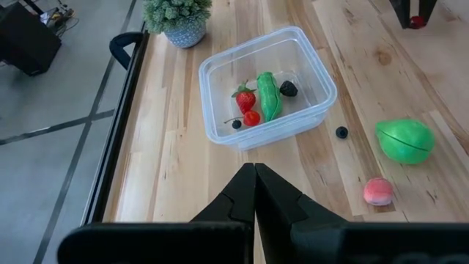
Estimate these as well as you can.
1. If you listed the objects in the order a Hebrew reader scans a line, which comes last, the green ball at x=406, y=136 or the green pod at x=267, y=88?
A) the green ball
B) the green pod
B) the green pod
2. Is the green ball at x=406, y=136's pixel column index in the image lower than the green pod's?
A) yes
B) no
B) no
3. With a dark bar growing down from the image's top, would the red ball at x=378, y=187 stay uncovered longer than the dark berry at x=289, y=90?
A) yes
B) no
A) yes
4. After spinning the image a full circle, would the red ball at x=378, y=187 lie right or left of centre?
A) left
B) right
B) right
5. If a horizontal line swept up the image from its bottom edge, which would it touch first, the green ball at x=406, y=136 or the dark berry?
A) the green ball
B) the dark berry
A) the green ball
